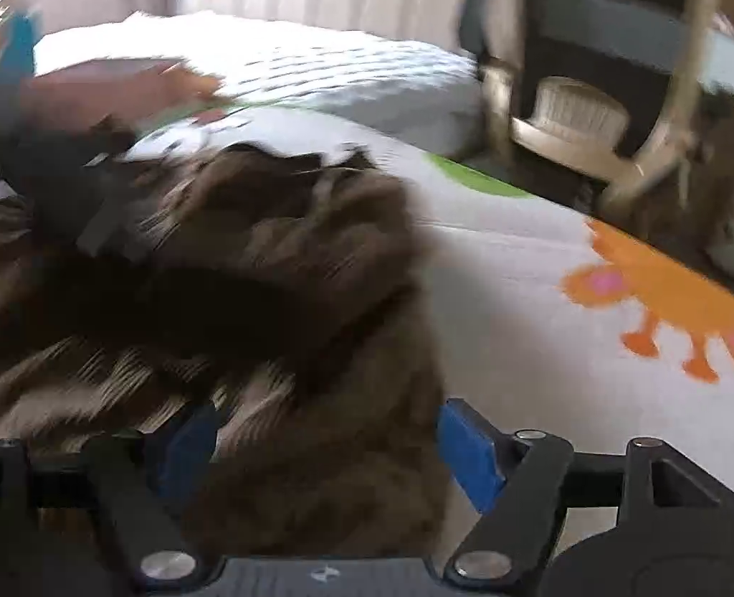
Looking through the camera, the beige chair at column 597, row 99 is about 96.9 centimetres away.
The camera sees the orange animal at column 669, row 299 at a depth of 37.2 centimetres.
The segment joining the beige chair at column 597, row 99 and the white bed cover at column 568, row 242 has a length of 72.4 centimetres.
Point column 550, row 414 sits 27.7 centimetres from the camera.
